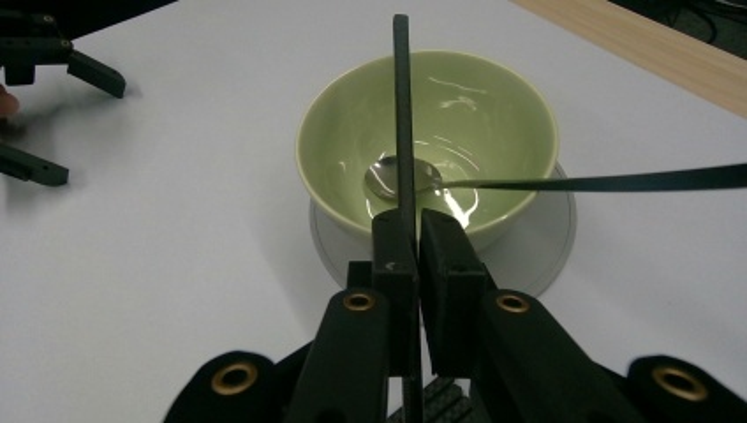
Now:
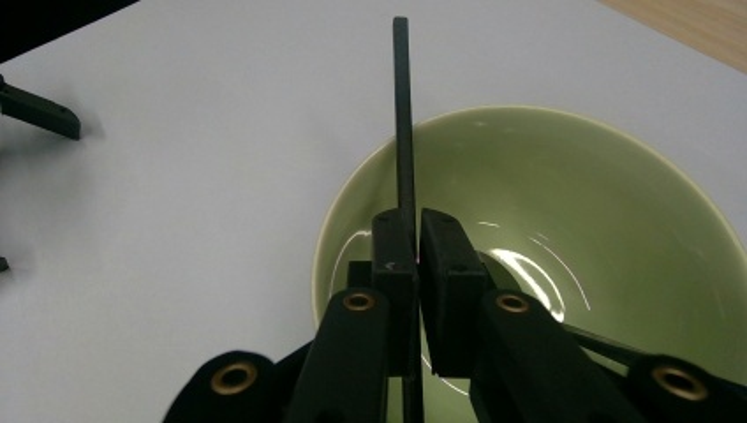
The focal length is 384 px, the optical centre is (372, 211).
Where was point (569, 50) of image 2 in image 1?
[506, 44]
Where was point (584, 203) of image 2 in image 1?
[487, 123]
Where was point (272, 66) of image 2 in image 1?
[278, 50]
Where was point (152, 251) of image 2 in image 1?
[178, 172]
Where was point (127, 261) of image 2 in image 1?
[158, 178]
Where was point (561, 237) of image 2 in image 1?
[475, 151]
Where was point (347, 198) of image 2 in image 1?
[324, 104]
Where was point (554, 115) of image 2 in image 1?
[462, 59]
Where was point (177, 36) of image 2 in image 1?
[203, 28]
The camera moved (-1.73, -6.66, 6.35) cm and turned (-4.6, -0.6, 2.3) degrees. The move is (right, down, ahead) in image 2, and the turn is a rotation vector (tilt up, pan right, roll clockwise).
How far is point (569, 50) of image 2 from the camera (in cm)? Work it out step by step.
Match in image 1: (506, 44)
Lens distortion: small
Without the rotation = (506, 44) rotated by (4.6, 0.6, -2.3) degrees = (508, 0)
Shift in x = 508 − 569 = -61 px
Pixels from centre = 508 − 372 = 136 px
Depth = (focal length × move right − pixels from centre × move ahead) ÷ shift = (384 × (-1.73) − 136 × 6.35) ÷ (-61) = (-664.32 − 863.6) ÷ (-61) = -1527.92 ÷ (-61) = 25.0 cm
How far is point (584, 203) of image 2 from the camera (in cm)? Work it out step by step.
Match in image 1: (487, 123)
Lens distortion: small
Without the rotation = (487, 123) rotated by (4.6, 0.6, -2.3) degrees = (490, 85)
Shift in y = 85 − 203 = -118 px
Pixels from centre = 85 − 211 = -126 px
Depth = (focal length × move down − pixels from centre × move ahead) ÷ shift = (384 × (-6.66) − (-126) × 6.35) ÷ (-118) = (-2557.44 − (-800.1)) ÷ (-118) = -1757.34 ÷ (-118) = 14.9 cm
